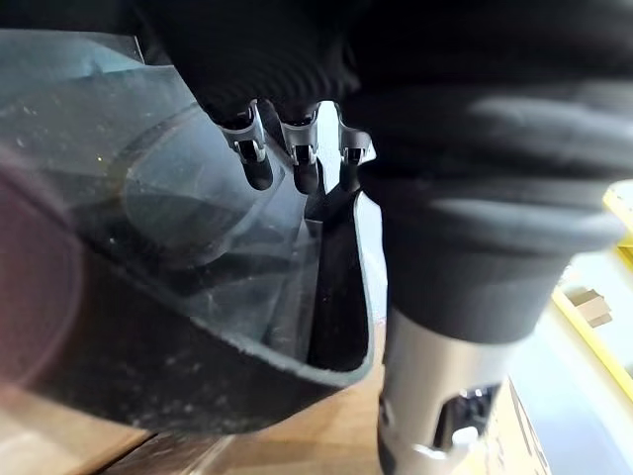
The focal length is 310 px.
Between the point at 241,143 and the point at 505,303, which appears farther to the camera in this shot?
the point at 241,143

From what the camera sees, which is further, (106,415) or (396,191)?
(106,415)

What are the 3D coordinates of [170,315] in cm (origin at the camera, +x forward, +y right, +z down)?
(8.1, -4.0, 1.6)

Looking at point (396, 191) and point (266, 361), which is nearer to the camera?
point (396, 191)

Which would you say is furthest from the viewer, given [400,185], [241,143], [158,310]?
[241,143]

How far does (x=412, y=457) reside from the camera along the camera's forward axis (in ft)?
0.256

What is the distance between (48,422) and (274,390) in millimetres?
67

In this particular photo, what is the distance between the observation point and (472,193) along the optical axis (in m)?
0.053

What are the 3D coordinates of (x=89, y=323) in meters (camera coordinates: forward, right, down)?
(0.080, -0.060, 0.017)

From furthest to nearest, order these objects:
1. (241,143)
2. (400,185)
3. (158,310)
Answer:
(241,143) → (158,310) → (400,185)

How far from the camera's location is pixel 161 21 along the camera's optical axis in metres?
0.066

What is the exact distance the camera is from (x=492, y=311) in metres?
0.060

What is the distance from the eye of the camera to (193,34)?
2.63 inches

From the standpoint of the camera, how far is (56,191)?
12.9 cm

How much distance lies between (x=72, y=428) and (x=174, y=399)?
37 mm

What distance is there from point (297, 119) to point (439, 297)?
0.109 meters

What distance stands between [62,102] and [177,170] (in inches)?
2.32

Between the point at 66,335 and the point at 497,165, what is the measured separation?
4.11 inches

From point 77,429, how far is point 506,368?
0.395 feet

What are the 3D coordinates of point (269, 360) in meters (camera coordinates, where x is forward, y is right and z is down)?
(0.085, -0.015, 0.029)

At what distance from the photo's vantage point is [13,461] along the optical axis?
0.270ft

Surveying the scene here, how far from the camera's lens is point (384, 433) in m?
0.084

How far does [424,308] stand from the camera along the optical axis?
0.066 meters
